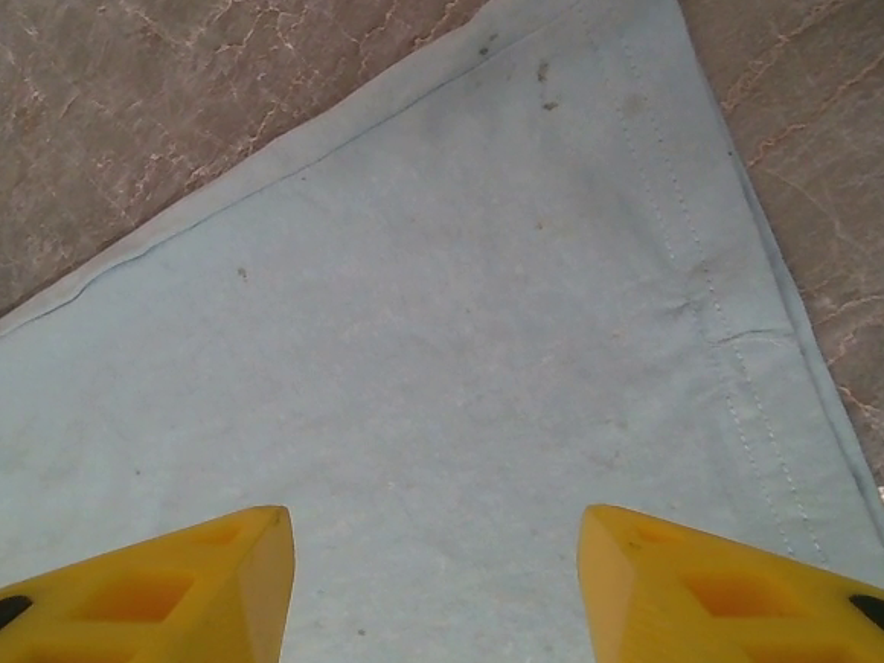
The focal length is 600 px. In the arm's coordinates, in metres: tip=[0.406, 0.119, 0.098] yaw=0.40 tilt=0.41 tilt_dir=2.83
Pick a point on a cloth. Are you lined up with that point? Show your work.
Cloth: pixel (490, 305)
Going straight down, the gripper lands at: (521, 383)
Gap right in the picture ≈ -0.009 m
Gap up in the picture ≈ 0.021 m
Picture right, in the arm's axes = (cos(yaw), sin(yaw)) = (cos(0.40), sin(0.40)) = (0.921, 0.389)
Picture up, in the arm's axes = (-sin(yaw), cos(yaw)) = (-0.389, 0.921)
Move = gap right × picture right + gap up × picture up = -0.009 × (0.921, 0.389) + 0.021 × (-0.389, 0.921) = (-0.016, 0.016) m
Goal = tip + move = (0.406, 0.119) + (-0.016, 0.016) = (0.390, 0.135) m
Distance to move = √((-0.016)² + 0.016²) = 0.023 m
Lined up (within 0.02 m)? 0.023 ≥ 0.02, so no
